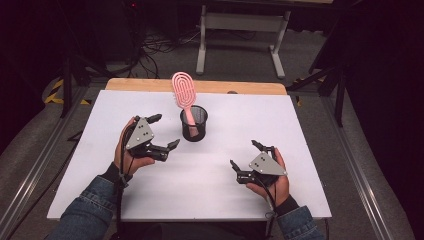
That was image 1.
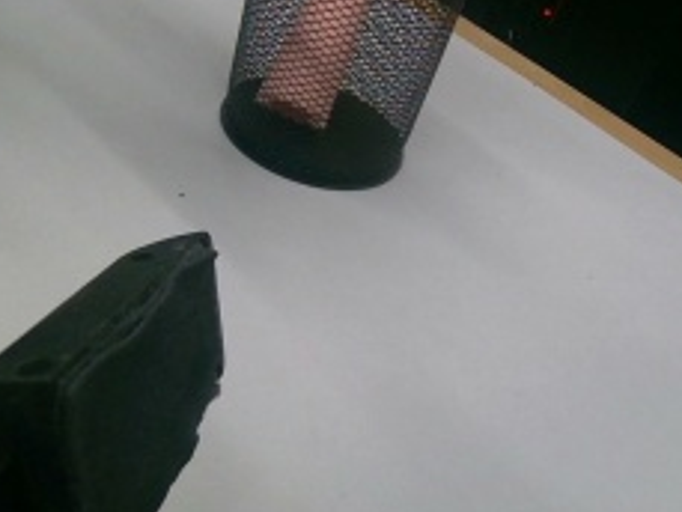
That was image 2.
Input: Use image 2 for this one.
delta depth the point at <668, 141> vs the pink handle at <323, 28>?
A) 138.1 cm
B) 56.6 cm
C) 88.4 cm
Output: A)
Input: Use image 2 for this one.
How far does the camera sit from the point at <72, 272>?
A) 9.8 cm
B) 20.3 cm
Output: B)
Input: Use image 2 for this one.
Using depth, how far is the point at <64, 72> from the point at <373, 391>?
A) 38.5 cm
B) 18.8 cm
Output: B)
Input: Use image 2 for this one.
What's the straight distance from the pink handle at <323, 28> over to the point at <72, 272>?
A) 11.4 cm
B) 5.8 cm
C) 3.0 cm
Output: A)
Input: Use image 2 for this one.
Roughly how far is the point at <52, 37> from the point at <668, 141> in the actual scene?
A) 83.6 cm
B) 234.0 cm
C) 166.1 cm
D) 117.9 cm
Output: C)
